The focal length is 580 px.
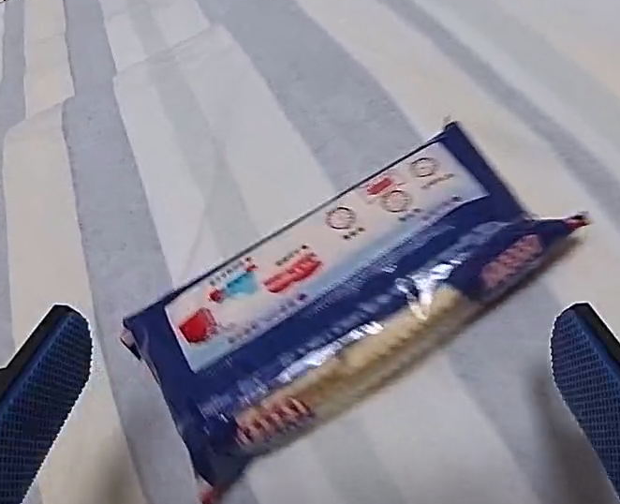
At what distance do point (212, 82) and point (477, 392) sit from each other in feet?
0.51

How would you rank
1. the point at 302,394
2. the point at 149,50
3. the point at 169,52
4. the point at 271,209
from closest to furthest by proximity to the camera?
the point at 302,394 < the point at 271,209 < the point at 169,52 < the point at 149,50

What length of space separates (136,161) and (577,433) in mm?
172

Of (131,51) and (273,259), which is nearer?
(273,259)

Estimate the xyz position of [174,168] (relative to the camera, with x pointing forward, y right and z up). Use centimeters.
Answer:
(20.1, -4.8, 2.9)

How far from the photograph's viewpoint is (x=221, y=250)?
0.18 meters

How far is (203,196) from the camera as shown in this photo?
191 mm

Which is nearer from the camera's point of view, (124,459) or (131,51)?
(124,459)

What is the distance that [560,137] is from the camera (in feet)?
0.58

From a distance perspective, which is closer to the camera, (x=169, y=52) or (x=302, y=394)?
(x=302, y=394)

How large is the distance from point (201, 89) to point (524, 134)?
0.13 m

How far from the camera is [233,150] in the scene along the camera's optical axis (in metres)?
0.20

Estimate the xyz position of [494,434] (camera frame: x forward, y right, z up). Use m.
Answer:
(0.132, 0.044, -0.046)

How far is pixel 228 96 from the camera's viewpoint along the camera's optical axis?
215 mm

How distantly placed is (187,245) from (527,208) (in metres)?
0.10

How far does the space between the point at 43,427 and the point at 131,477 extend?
0.05 meters

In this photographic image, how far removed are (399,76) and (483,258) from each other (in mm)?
95

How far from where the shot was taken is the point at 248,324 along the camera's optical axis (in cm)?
13.8

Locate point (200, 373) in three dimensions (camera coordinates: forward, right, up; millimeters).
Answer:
(134, -26, -29)

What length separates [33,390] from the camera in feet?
0.30

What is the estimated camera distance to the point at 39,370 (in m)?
0.10

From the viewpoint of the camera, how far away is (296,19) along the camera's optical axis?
0.780 feet

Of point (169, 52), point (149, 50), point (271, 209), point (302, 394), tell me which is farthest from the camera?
point (149, 50)
